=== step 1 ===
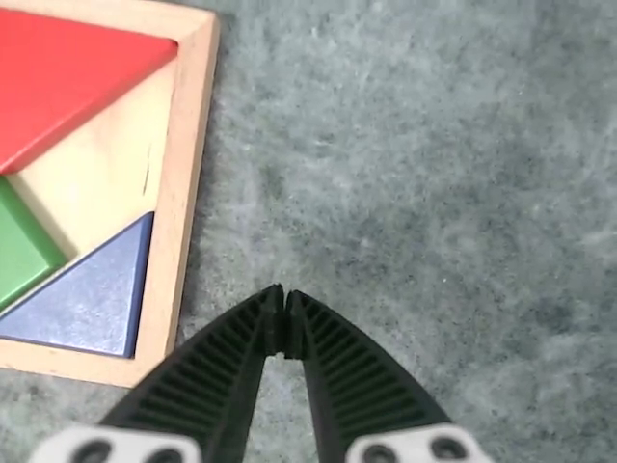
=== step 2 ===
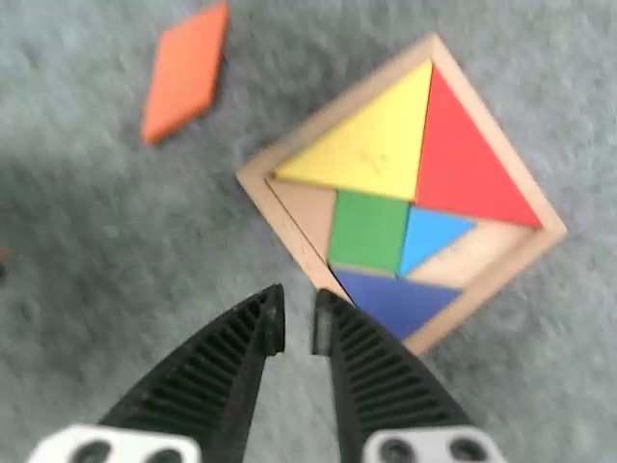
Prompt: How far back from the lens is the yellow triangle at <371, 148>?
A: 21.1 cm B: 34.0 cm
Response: A: 21.1 cm

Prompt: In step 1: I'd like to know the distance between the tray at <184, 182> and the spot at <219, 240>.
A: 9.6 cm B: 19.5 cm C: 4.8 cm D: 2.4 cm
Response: D: 2.4 cm

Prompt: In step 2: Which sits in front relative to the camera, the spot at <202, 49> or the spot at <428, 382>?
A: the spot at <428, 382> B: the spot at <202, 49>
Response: A: the spot at <428, 382>

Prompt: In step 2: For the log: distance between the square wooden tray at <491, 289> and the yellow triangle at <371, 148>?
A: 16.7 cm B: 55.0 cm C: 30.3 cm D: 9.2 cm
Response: D: 9.2 cm

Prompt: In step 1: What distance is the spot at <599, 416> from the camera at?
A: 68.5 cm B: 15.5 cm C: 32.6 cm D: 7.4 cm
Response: B: 15.5 cm

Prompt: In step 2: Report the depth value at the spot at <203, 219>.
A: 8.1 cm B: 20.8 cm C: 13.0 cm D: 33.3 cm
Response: B: 20.8 cm

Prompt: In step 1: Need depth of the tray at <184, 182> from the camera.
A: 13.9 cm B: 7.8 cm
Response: A: 13.9 cm

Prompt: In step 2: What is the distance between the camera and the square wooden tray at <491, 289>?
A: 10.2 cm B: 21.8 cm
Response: B: 21.8 cm

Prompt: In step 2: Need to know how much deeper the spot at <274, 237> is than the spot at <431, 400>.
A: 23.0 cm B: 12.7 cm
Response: B: 12.7 cm

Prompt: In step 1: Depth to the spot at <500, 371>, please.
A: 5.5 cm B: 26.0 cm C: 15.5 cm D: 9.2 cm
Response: C: 15.5 cm

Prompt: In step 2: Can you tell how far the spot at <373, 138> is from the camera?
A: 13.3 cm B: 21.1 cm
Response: B: 21.1 cm

